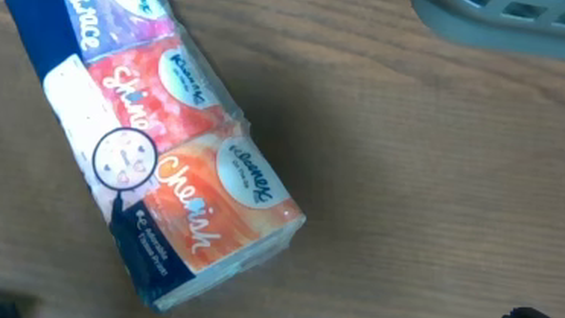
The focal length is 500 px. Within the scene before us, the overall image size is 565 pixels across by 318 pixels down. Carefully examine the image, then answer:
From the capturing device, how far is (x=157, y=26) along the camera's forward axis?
0.755ft

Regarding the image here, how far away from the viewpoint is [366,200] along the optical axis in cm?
27.6

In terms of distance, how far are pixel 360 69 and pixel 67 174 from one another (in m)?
0.18

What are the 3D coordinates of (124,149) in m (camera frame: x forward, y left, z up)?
(0.204, 0.066, 0.004)

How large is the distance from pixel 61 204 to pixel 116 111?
0.07m

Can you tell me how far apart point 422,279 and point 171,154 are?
150 mm

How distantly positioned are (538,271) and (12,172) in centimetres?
28.8

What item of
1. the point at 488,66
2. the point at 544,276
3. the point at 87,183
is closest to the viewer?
the point at 87,183

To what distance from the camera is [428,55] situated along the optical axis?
0.32 meters

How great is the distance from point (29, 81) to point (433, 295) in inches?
9.79

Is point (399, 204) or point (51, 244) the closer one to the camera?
point (51, 244)

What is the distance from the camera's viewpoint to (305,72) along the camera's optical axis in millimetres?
301

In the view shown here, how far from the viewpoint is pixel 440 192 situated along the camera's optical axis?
28.6cm

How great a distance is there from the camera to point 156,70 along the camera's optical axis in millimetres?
219

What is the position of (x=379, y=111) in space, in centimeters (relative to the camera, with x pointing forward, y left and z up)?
(29.9, -5.8, 2.8)

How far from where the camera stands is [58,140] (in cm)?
26.0

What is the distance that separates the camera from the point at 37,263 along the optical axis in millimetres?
236

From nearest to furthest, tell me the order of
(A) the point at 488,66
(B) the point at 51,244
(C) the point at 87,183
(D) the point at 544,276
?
(C) the point at 87,183 → (B) the point at 51,244 → (D) the point at 544,276 → (A) the point at 488,66

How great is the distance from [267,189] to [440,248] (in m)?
0.12

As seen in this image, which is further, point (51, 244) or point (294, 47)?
point (294, 47)

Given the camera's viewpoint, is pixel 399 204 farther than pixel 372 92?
No

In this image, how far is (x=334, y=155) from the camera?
11.15 inches

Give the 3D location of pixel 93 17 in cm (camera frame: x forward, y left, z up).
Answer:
(22.4, 8.7, 6.5)
